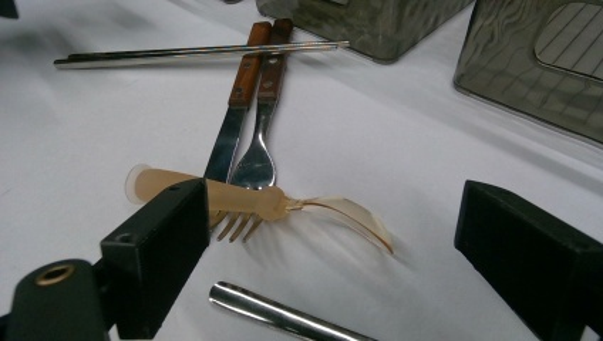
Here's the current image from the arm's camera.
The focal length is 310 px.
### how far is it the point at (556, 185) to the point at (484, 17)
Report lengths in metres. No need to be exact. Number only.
0.09

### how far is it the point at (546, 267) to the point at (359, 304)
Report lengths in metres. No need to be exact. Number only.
0.07

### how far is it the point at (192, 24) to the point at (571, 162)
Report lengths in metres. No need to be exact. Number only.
0.30

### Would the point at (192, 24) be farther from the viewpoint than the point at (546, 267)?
yes

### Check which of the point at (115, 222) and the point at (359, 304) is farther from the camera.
point at (115, 222)

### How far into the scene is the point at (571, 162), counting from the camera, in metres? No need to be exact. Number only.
0.15

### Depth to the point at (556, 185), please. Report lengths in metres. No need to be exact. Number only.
0.14

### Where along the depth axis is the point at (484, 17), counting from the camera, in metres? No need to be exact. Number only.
0.15

